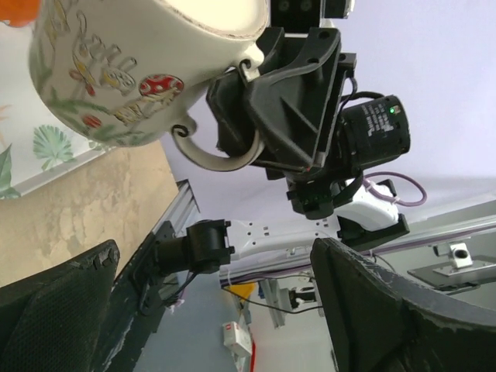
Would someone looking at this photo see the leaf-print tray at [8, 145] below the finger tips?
no
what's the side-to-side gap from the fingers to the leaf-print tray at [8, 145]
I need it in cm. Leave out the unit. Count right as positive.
-24.6
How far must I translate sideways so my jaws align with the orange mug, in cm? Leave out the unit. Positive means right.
-25.0
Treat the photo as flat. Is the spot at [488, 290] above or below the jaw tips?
below
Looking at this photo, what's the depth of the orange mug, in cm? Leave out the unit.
39.2
